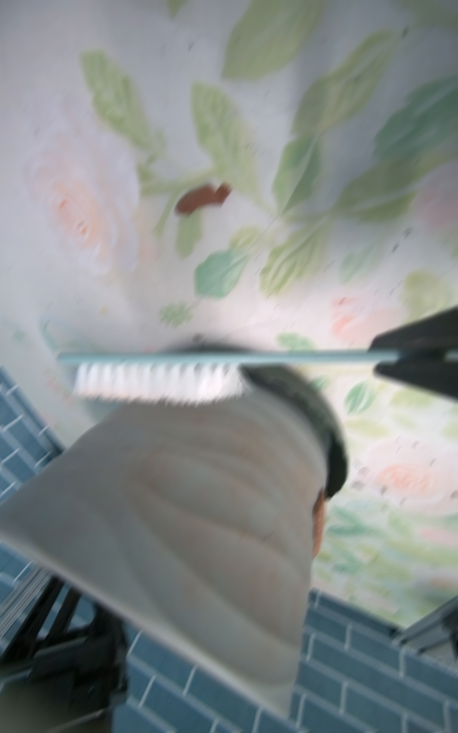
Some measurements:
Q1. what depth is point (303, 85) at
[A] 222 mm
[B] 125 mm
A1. B

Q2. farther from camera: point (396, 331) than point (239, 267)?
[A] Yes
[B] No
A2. B

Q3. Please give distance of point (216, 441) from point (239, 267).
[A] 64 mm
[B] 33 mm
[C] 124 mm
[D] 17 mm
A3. C

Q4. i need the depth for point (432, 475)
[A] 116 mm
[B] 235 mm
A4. B

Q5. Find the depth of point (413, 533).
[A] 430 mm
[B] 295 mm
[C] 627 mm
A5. B

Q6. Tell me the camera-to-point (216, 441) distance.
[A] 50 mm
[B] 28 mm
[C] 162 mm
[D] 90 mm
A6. C

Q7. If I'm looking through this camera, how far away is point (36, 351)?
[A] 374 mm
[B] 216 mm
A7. A

